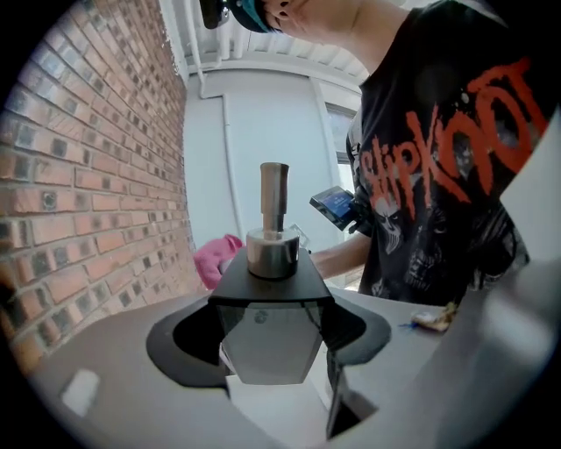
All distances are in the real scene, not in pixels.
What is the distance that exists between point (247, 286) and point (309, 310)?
4.1 centimetres

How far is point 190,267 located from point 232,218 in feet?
1.60

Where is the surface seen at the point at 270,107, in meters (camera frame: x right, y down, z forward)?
(-0.125, -1.123, 1.032)

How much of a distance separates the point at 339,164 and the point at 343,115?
75.5 cm

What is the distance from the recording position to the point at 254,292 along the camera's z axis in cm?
7.3

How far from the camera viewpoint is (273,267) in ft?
0.29

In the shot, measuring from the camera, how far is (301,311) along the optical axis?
0.07 m

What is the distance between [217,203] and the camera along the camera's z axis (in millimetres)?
992

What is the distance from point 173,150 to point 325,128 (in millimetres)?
1429

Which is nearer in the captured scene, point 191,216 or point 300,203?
point 191,216

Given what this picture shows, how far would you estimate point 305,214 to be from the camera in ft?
3.98

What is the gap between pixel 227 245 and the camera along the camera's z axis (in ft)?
0.59

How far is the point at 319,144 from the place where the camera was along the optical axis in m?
1.20

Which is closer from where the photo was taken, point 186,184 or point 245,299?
point 245,299

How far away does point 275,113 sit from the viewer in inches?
41.44

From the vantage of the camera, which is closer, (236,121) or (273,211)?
(273,211)

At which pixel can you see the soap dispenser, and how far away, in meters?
(272, 295), 0.071 meters

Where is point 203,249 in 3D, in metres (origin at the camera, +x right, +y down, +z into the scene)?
(-0.100, 0.033, 0.149)
